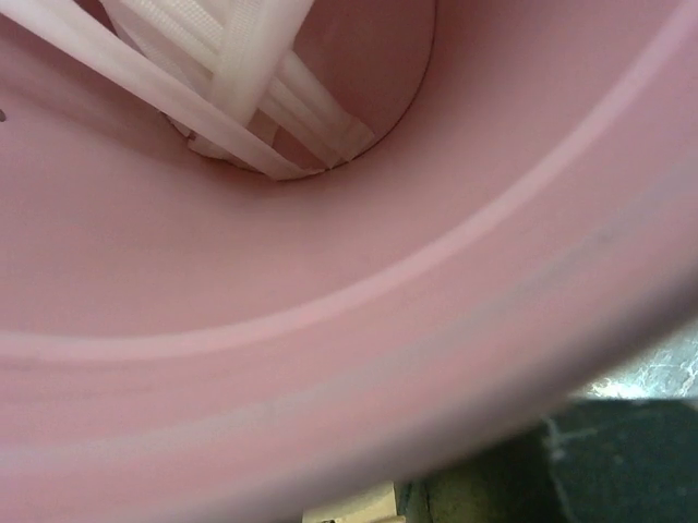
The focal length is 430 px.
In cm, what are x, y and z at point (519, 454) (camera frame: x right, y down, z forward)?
(1.4, 1.6, 3.6)

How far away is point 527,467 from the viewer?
0.034 metres

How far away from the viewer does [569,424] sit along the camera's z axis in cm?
3.3

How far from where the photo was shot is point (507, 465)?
0.038 meters

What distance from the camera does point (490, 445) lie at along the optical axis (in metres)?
0.043

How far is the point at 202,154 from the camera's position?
14.5 cm

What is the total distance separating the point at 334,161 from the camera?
6.13 inches

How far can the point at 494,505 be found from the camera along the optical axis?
0.042 m

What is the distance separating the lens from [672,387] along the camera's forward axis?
0.199 meters

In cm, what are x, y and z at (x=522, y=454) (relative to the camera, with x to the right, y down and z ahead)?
(1.4, 1.6, 3.5)

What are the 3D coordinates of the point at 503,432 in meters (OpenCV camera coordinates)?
(0.014, 0.016, 0.040)

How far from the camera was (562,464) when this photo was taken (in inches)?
1.22
